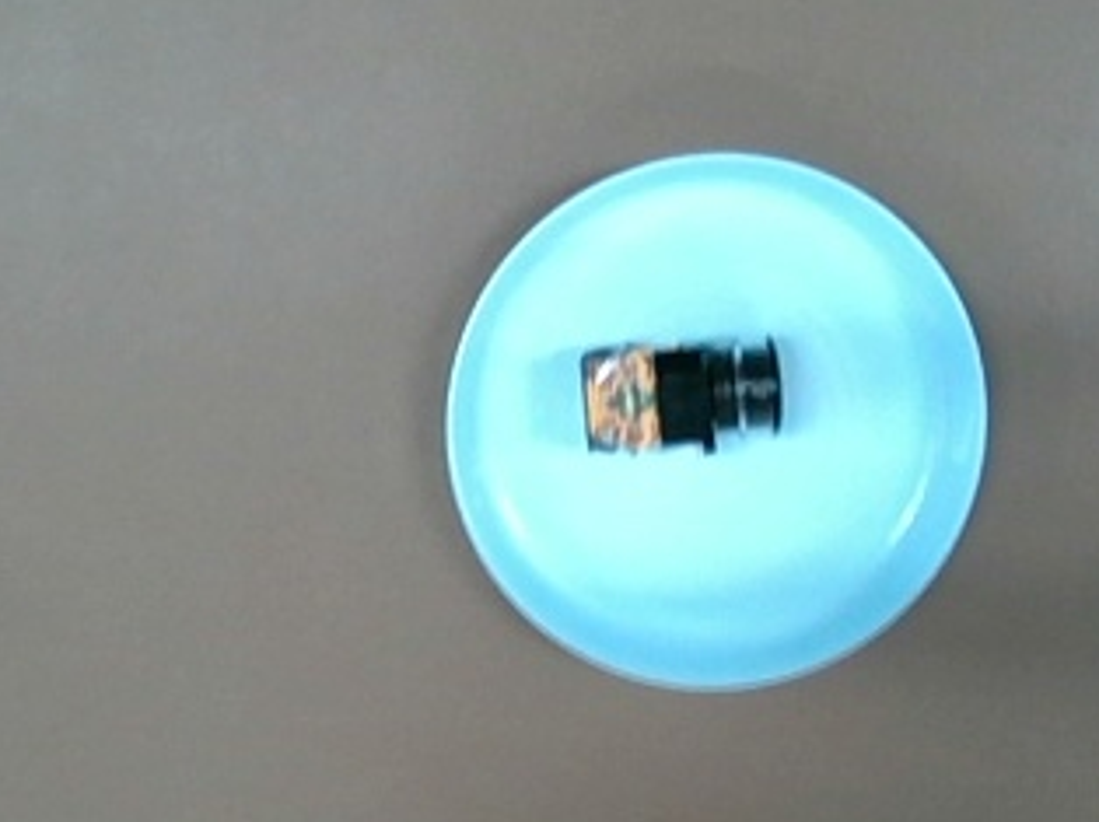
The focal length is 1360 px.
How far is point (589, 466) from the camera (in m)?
0.485
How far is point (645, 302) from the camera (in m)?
0.474
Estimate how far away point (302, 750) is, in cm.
51.6
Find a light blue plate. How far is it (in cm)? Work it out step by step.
Location: (684, 568)
Endpoints: (449, 421), (985, 421)
Size in pixels = 985 - 449 = 536 px
True size: about 18.5 cm
Distance from the camera = focal length * true size / size in pixels = 1360 * 18.5 / 536 = 46.9 cm
